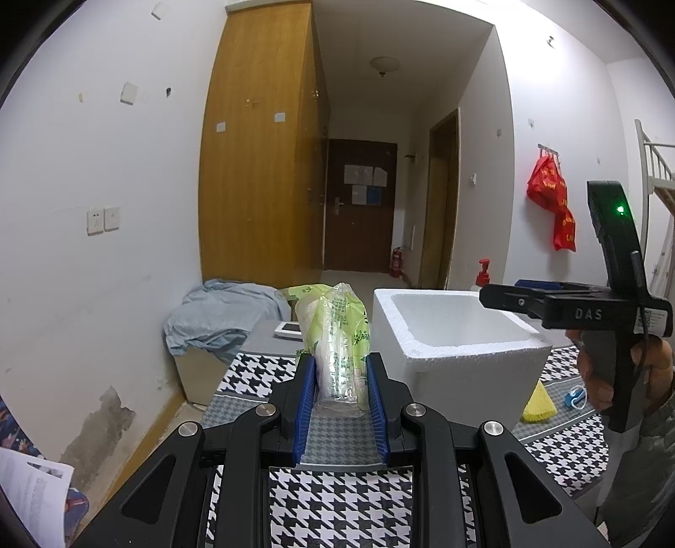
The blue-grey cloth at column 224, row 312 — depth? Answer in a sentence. Its depth is about 1.168 metres.
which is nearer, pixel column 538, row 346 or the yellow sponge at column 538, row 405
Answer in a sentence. Pixel column 538, row 346 is closer.
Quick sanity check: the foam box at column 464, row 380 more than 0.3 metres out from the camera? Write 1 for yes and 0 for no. 0
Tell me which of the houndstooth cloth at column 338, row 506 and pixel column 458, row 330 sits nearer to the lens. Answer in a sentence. I'd say the houndstooth cloth at column 338, row 506.
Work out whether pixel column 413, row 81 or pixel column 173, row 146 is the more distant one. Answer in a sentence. That would be pixel column 413, row 81.
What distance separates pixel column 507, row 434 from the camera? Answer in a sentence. I'd say 0.058 metres.
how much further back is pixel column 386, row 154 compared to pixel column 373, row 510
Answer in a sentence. Pixel column 386, row 154 is 3.284 metres farther back.
